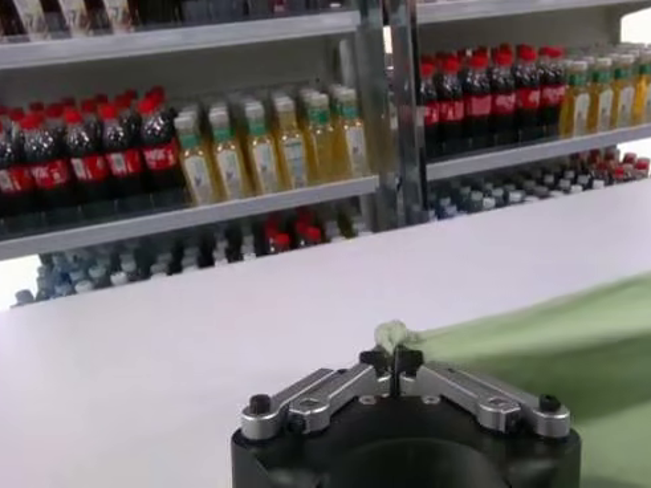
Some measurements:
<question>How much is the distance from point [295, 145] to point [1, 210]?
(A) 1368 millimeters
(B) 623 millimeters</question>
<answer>(B)</answer>
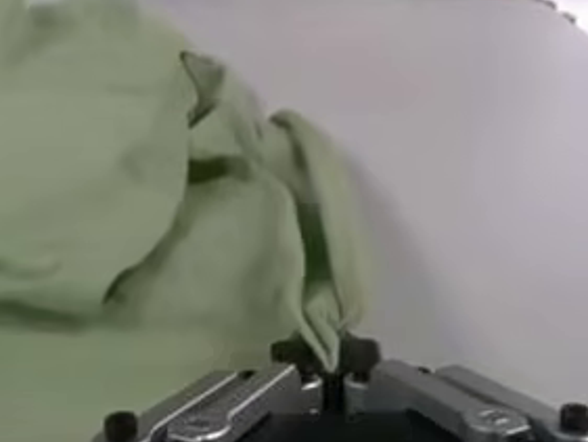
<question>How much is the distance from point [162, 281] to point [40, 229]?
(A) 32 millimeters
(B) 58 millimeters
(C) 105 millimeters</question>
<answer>(B)</answer>
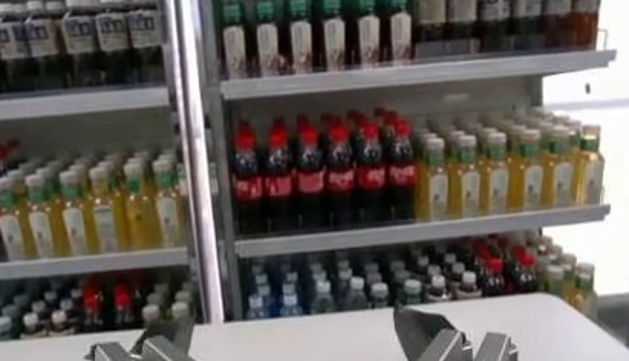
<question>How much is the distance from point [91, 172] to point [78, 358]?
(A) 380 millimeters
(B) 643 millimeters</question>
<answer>(B)</answer>
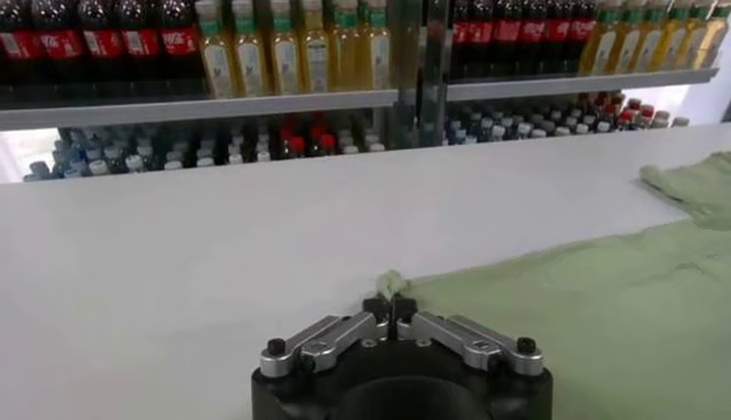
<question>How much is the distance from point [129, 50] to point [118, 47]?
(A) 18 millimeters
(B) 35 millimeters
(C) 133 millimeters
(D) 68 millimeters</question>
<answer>(A)</answer>
